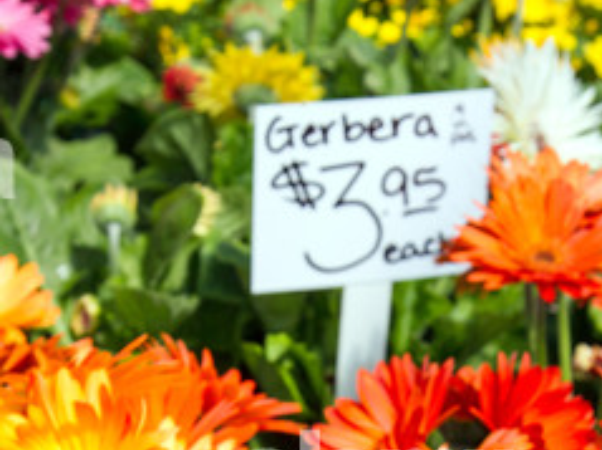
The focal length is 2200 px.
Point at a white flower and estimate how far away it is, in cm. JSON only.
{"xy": [545, 104], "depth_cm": 135.2}
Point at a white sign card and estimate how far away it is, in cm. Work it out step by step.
Position in the image: (366, 187)
Edge pixels: (253, 240), (492, 126)
Span in pixels = √((492 - 253)² + (240 - 126)²) = 265 px
Physical span ≈ 13.6 cm
Depth = focal length × physical span / span in pixels = 2200 × 13.6 / 265 = 112.9 cm
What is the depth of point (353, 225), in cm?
113.5
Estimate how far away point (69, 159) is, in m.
1.628
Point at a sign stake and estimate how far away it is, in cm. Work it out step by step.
Position in the image: (361, 333)
Edge pixels: (346, 395), (374, 282)
Span in pixels = √((374 - 346)² + (395 - 282)²) = 116 px
Physical span ≈ 6.3 cm
Depth = focal length × physical span / span in pixels = 2200 × 6.3 / 116 = 119.5 cm
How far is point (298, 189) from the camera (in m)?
1.108
